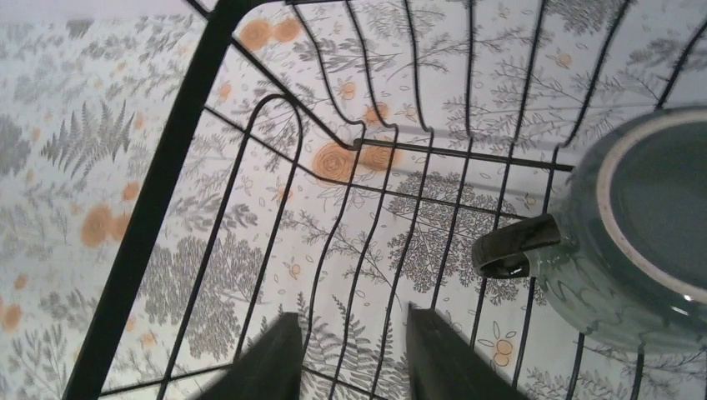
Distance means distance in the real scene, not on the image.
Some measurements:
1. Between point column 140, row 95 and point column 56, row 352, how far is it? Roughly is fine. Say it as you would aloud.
Eleven inches
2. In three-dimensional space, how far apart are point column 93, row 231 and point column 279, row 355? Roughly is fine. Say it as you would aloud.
Sixteen inches
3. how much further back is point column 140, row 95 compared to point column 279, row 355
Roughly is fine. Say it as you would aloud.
Thirteen inches
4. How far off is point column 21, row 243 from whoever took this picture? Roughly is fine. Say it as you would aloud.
Sixteen inches
